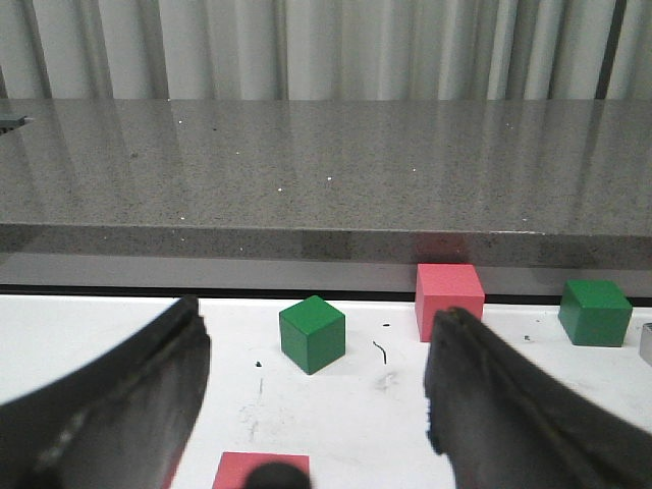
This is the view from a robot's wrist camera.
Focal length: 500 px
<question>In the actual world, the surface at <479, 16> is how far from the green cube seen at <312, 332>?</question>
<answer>About 874 millimeters</answer>
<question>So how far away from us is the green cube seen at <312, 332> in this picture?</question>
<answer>About 466 millimeters</answer>
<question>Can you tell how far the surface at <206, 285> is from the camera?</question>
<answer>About 602 millimeters</answer>
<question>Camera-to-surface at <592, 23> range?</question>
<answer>About 1034 millimeters</answer>
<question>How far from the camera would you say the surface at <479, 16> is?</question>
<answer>About 1067 millimeters</answer>
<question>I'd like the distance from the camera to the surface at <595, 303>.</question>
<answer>About 499 millimeters</answer>
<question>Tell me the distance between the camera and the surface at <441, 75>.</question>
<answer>About 1104 millimeters</answer>
